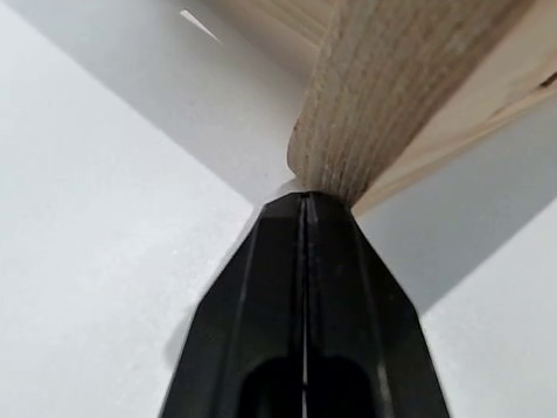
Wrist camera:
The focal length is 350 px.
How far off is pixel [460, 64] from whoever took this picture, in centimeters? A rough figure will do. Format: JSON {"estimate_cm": 5}
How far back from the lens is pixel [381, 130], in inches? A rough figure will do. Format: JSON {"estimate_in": 3}
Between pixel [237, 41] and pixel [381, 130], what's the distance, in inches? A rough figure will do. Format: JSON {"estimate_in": 4}
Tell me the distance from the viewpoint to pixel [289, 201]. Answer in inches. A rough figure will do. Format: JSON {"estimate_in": 3}
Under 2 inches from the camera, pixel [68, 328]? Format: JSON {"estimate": false}
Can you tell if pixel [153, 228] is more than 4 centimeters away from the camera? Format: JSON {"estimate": true}
